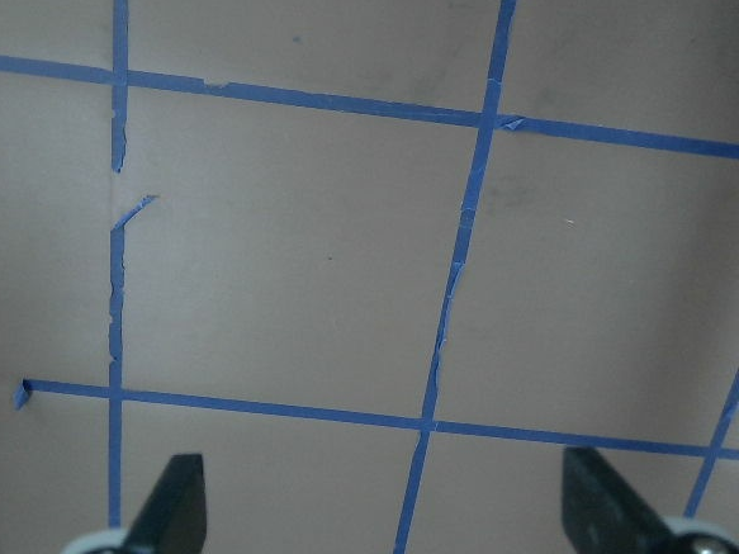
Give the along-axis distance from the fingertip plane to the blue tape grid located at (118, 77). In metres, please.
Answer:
Roughly 0.234 m ahead of the tips.
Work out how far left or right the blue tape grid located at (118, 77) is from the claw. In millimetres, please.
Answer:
Something like 155 mm left.
